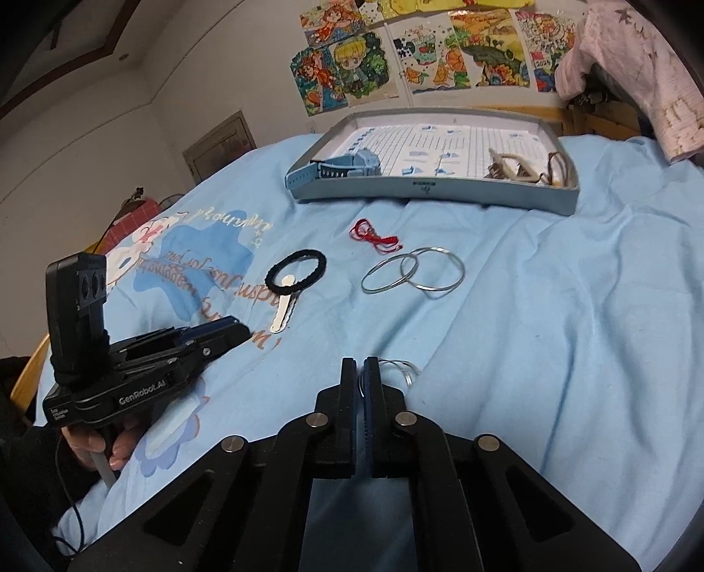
From the lens, the blue watch at (339, 167) is about 27.6 cm away.
Looking at the spot at pixel (210, 126) and the grey tray at (441, 190), the camera sits closer to the grey tray at (441, 190).
Weighing the spot at pixel (229, 321) against the spot at pixel (342, 459) for camera distance, the nearer is the spot at pixel (342, 459).
Between the spot at pixel (556, 194) and the spot at pixel (150, 311), the one closer to the camera is the spot at pixel (556, 194).
For the spot at pixel (499, 399) versus the spot at pixel (247, 129), the deeper object is the spot at pixel (247, 129).
Going straight from the spot at pixel (342, 459) to the grey tray at (441, 190) covers 25.6 cm.
